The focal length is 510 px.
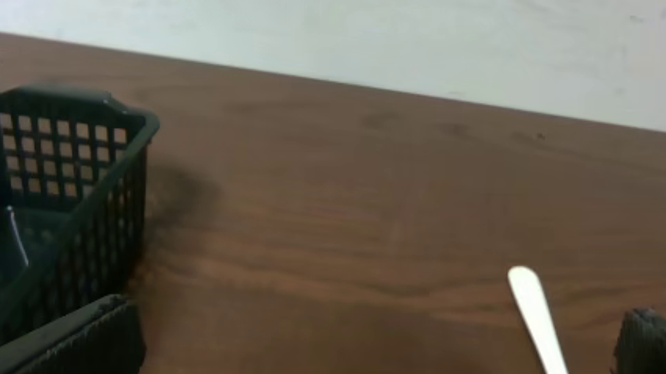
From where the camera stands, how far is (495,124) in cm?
55.3

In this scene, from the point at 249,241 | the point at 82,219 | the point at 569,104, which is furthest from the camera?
the point at 569,104

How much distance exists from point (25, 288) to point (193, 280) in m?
0.126

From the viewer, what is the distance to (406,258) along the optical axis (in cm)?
36.2

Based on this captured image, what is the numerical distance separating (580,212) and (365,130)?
0.704 ft

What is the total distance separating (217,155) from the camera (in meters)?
0.447

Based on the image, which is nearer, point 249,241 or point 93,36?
point 249,241

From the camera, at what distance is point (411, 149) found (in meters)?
0.489

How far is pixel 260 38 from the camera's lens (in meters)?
0.585

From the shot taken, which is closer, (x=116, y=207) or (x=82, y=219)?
(x=82, y=219)

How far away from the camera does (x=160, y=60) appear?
604 mm

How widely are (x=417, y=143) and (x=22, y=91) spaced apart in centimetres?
32.6

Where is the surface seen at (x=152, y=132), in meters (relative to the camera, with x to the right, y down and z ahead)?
(-0.102, -0.032, 0.298)

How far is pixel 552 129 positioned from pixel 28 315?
20.31 inches

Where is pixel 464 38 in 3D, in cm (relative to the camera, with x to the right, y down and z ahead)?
(14.8, -16.6, 54.9)

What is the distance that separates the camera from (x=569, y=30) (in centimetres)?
52.7

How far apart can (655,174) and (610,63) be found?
0.137 meters

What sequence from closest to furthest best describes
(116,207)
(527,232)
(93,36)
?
(116,207), (527,232), (93,36)

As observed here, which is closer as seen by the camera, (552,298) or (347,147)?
(552,298)

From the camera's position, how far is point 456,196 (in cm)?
43.0

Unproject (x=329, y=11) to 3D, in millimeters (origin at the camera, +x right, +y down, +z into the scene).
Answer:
(-2, -194, 554)

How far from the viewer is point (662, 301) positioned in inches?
13.64
